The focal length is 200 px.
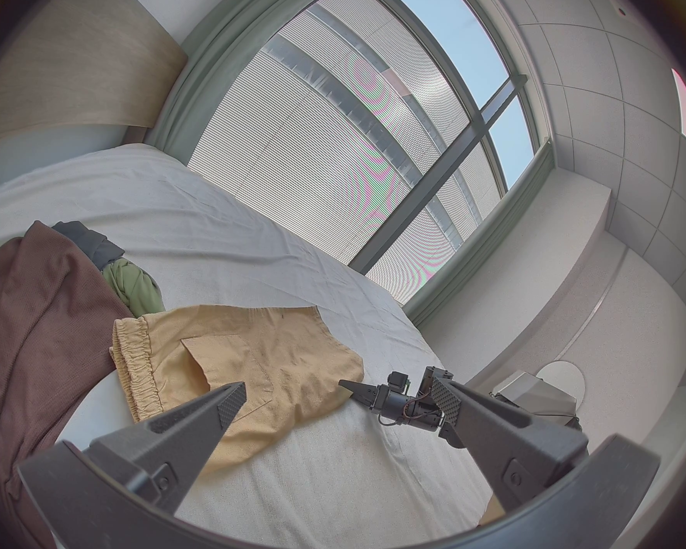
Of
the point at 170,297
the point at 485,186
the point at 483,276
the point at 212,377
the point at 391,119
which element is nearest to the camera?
the point at 212,377

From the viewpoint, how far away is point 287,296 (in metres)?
0.56

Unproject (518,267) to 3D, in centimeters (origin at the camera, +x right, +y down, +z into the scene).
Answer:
(178.3, -9.2, 164.5)

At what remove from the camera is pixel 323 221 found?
1.35 m

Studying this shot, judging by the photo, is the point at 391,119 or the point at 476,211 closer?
the point at 391,119

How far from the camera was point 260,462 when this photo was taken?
0.18 m

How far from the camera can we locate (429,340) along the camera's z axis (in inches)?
78.15

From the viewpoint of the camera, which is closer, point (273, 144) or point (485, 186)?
point (273, 144)

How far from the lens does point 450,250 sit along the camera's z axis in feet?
6.01

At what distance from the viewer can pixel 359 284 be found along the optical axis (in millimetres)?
1233

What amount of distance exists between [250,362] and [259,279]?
0.903ft

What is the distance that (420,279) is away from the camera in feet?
6.18

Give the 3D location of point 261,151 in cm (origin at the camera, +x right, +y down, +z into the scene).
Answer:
(-44.6, -69.1, 96.7)

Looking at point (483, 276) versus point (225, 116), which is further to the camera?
point (483, 276)

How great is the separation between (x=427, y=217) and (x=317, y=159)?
3.184ft

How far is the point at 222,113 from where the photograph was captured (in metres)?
0.78

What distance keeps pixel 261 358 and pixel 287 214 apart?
1.07 metres

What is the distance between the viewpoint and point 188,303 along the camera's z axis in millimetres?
299

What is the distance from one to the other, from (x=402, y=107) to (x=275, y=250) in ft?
4.14

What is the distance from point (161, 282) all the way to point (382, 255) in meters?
1.46

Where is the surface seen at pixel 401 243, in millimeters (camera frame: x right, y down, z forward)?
(472, -249, 1588)

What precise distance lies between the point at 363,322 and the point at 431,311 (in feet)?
4.89

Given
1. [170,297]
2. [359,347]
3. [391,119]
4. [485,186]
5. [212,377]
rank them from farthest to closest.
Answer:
[485,186] > [391,119] > [359,347] > [170,297] > [212,377]
